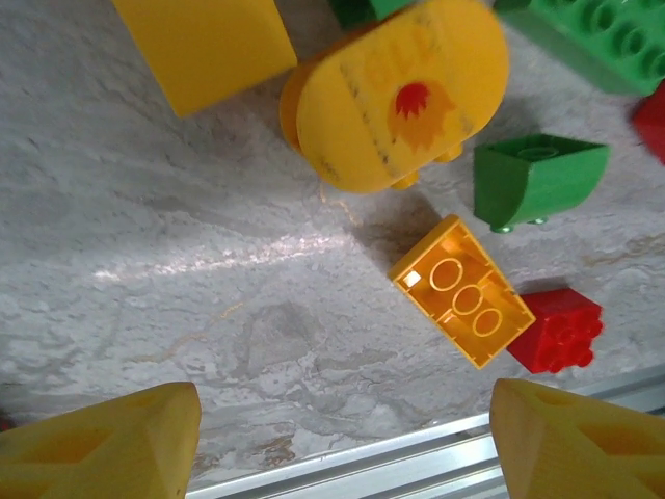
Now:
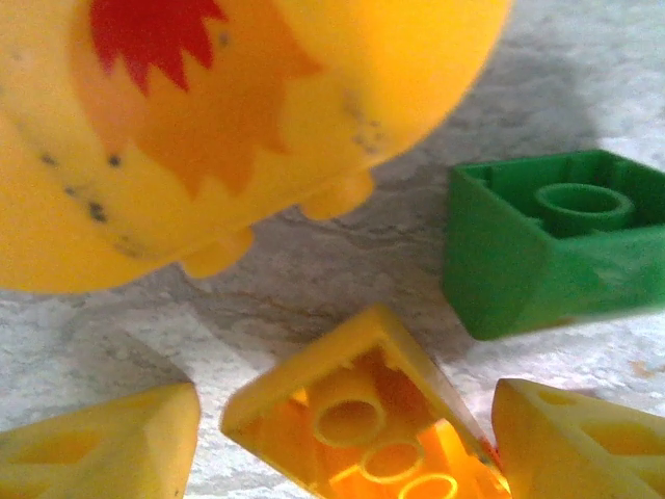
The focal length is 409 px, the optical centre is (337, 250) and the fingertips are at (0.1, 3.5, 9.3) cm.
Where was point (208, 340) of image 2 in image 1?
[359, 254]
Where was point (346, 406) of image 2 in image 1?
[445, 264]
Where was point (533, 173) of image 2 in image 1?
[512, 146]
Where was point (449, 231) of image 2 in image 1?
[475, 181]
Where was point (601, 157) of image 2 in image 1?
[542, 136]
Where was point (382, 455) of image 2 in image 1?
[463, 296]
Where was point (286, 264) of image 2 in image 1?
[399, 205]
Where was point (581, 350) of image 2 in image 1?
[551, 249]
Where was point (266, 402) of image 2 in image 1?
[407, 267]
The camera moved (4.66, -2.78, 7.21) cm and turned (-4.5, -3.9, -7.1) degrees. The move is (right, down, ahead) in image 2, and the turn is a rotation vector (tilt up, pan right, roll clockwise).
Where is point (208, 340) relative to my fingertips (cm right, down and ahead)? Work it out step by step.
In image 1: (359, 254)
Lens distortion: small
Corrected for the turn = (359, 254) rotated by (4.5, 3.9, 7.1) degrees = (388, 226)
Parallax in x = 388 - 208 = 180 px
Pixels from centre = 388 - 337 = 51 px
Depth = (focal length * move right - pixels from centre * move ahead) / parallax = (409 * 4.66 - 51 * 7.21) / 180 = (1905.94 - 367.71) / 180 = 1538.23 / 180 = 8.5 cm
Right of the camera = (x - centre x) * depth / focal length = (208 - 337) * 8.5 / 409 = -2.7 cm
Down from the camera = (y - centre y) * depth / focal length = (340 - 250) * 8.5 / 409 = 1.9 cm
Offset = (right, down, depth) - fingertips = (-2.7, 1.9, 8.5) - (0.1, 3.5, 9.3) = (-2.8, -1.6, -0.8) cm
Between the fingers? maybe
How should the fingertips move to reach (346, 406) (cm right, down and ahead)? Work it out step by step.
In image 1: (445, 264)
Lens distortion: small
Corrected for the turn = (445, 264) rotated by (4.5, 3.9, 7.1) degrees = (475, 247)
Parallax in y = 247 - 406 = -159 px
Pixels from centre = 247 - 250 = -3 px
Depth = (focal length * move down - pixels from centre * move ahead) / parallax = (409 * (-2.78) - (-3) * 7.21) / (-159) = (-1137.02 - (-21.63)) / (-159) = -1115.39 / (-159) = 7.0 cm
Right of the camera = (x - centre x) * depth / focal length = (346 - 337) * 7.0 / 409 = 0.2 cm
Down from the camera = (y - centre y) * depth / focal length = (406 - 250) * 7.0 / 409 = 2.7 cm
Offset = (right, down, depth) - fingertips = (0.2, 2.7, 7.0) - (0.1, 3.5, 9.3) = (0.1, -0.8, -2.3) cm
Between the fingers? maybe
